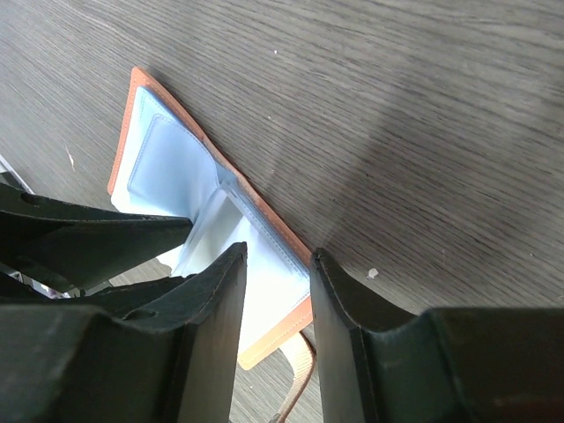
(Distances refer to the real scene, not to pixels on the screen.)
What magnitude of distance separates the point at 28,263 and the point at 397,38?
17.1cm

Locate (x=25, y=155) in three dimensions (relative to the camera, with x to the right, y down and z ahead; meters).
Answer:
(-0.278, -0.060, 0.368)

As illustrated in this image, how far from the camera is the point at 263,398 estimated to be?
0.218 metres

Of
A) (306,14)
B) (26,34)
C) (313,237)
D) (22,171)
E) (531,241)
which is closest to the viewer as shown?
(531,241)

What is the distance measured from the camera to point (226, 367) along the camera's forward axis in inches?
3.64

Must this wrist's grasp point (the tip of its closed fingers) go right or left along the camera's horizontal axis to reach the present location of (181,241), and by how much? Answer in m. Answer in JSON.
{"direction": "left", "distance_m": 0.055}

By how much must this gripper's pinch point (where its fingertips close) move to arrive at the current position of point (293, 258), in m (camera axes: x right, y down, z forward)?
(0.007, 0.004, 0.008)

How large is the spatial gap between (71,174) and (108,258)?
0.172 meters

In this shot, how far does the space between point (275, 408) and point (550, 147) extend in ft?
0.656

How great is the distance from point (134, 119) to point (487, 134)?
0.182m

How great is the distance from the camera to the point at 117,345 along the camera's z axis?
0.131ft

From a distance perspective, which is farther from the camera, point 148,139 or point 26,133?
point 26,133

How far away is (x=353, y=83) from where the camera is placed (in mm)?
119

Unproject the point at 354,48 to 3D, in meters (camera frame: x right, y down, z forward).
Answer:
(0.024, -0.055, 0.116)

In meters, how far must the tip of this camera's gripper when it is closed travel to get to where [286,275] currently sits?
0.018

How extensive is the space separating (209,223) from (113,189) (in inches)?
4.63

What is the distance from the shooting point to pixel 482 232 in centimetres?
10.8

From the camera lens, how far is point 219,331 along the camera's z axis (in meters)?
0.083

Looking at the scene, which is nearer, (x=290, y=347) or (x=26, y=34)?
(x=290, y=347)

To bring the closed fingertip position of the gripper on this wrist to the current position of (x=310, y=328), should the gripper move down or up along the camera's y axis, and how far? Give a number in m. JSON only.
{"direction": "down", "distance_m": 0.040}

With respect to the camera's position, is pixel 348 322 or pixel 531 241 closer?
pixel 348 322

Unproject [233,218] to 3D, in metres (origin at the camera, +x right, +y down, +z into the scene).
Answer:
(-0.024, 0.004, 0.169)

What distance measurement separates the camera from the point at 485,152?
0.331ft

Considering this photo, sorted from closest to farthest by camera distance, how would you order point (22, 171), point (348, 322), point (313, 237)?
1. point (348, 322)
2. point (313, 237)
3. point (22, 171)

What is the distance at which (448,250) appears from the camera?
4.58 inches

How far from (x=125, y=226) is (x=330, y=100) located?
112 mm

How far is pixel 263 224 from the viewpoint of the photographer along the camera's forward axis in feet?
0.525
